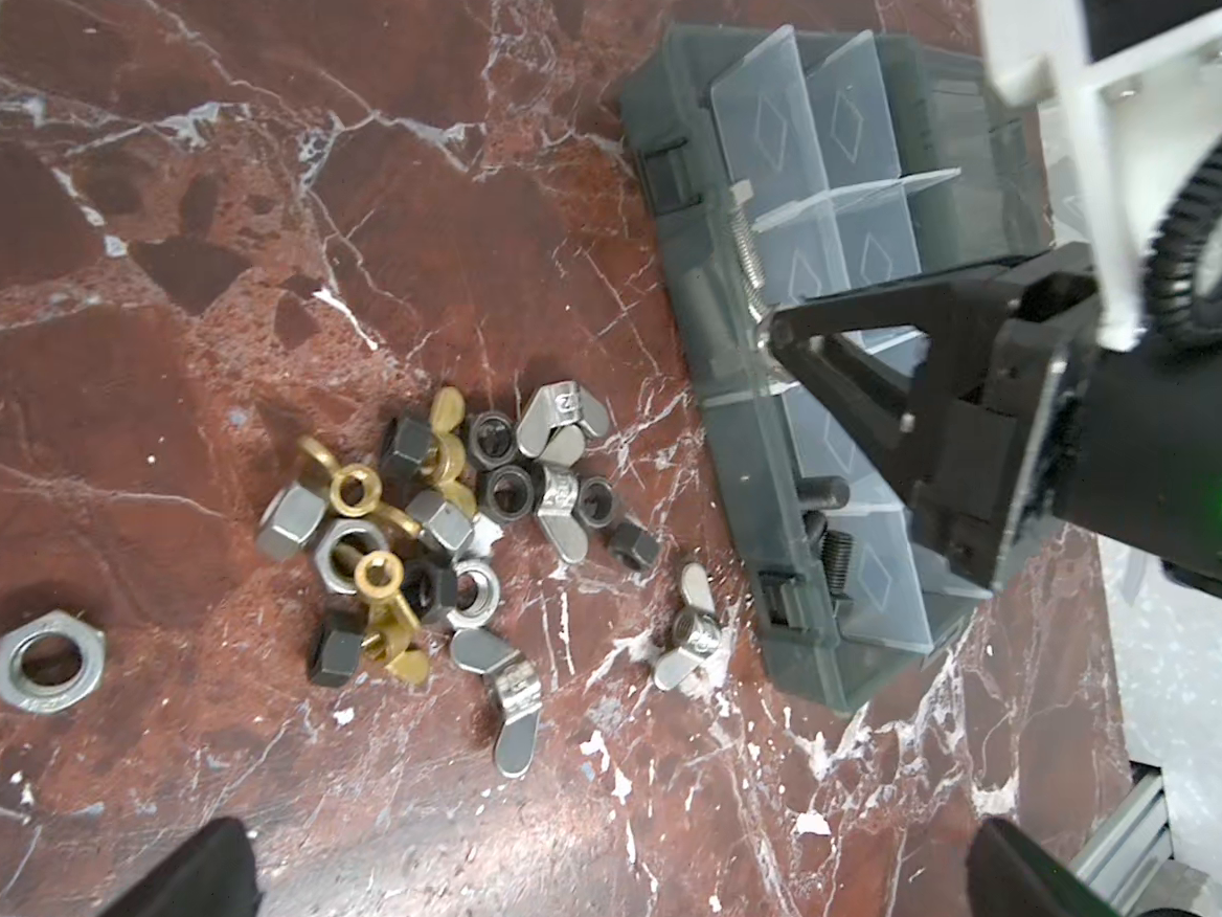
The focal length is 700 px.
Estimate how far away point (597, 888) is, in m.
0.30
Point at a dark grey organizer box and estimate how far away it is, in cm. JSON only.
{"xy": [828, 662], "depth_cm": 32.3}
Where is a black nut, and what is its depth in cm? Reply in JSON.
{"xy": [340, 644], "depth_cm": 22.7}
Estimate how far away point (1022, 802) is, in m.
0.51
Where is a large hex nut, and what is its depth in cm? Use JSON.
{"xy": [47, 653], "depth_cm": 20.0}
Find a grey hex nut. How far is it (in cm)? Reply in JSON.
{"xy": [298, 509], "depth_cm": 22.0}
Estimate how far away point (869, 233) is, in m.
0.39
